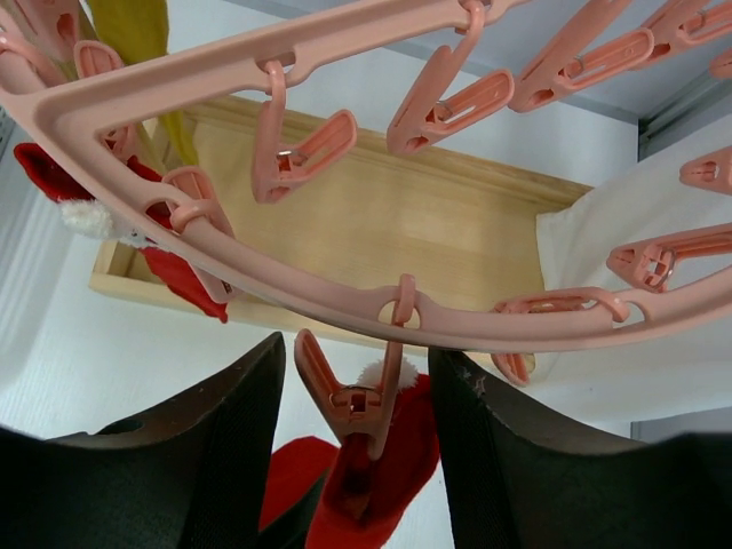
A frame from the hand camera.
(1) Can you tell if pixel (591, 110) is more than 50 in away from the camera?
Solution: No
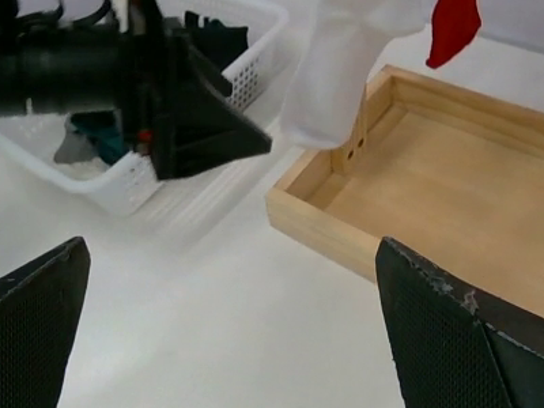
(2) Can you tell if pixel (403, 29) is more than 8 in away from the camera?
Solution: Yes
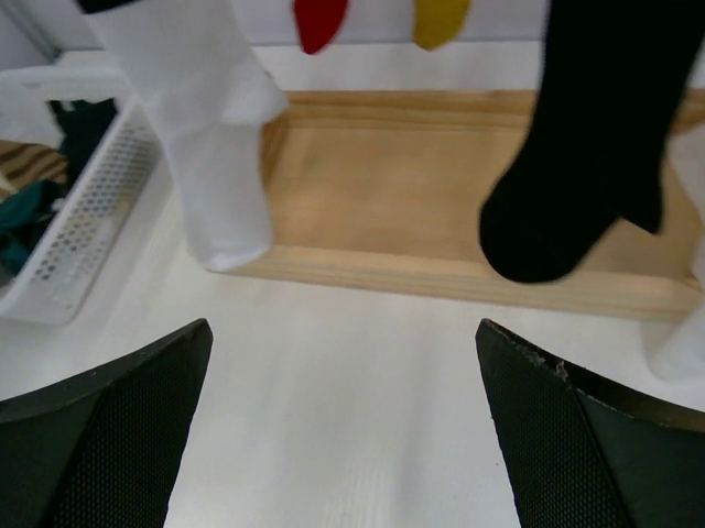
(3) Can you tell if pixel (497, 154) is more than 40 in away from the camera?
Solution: No
